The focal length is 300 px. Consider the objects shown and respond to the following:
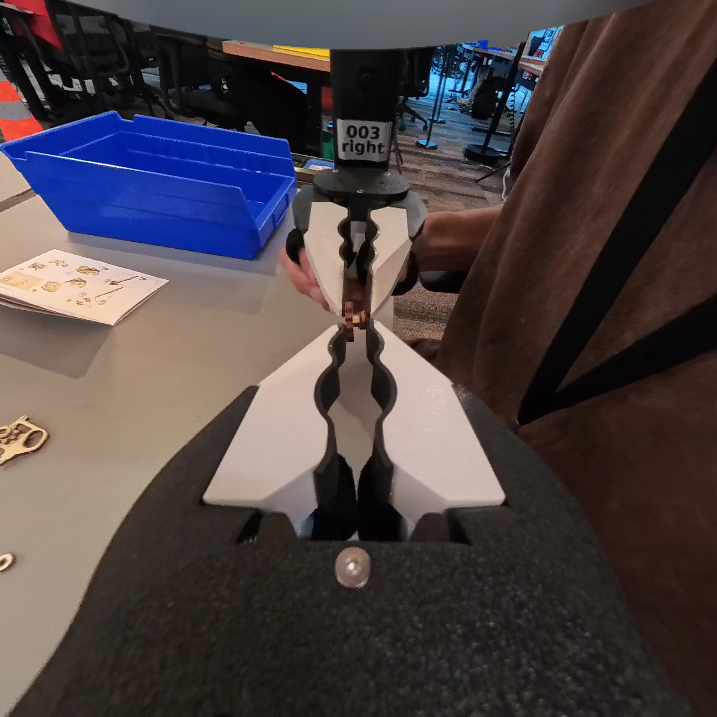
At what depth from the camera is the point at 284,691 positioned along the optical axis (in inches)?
1.50

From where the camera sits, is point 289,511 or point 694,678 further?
point 694,678

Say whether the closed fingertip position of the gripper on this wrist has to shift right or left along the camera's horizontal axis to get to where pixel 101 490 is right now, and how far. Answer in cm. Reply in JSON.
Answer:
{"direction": "left", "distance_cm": 18.7}

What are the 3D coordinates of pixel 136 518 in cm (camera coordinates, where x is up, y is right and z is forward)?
(-3.2, -4.4, 6.0)

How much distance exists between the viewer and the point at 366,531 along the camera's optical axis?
0.221 m

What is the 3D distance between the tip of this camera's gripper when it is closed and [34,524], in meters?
0.254

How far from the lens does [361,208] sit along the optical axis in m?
0.218

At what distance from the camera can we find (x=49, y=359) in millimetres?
285

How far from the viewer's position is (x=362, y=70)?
0.182 metres

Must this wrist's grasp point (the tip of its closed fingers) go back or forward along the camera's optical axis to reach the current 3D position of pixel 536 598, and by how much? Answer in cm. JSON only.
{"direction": "back", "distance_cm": 10.6}

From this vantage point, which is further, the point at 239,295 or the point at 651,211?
the point at 239,295

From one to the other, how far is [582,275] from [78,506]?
36.2cm

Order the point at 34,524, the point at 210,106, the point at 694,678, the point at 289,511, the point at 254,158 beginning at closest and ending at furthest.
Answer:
the point at 289,511, the point at 694,678, the point at 34,524, the point at 254,158, the point at 210,106

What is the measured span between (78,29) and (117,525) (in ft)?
7.107

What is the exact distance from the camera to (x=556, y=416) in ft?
0.609

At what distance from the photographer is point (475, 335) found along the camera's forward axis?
0.930 feet

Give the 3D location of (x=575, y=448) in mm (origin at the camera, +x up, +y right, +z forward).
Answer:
(-51, 123, 170)

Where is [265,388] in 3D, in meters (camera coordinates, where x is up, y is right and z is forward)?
(-0.009, -0.029, 0.094)

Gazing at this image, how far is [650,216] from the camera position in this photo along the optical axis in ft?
0.446

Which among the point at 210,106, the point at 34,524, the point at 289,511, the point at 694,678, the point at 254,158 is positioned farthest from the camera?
the point at 210,106

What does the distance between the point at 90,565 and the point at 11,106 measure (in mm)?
2018

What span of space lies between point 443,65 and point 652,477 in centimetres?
542.6

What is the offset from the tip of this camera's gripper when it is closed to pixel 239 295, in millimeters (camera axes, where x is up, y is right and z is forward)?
(64, -149, 223)

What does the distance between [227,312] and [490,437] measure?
344mm

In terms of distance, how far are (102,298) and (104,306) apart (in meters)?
0.016

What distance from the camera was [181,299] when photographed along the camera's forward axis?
36.0 centimetres

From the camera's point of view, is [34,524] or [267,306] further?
[267,306]
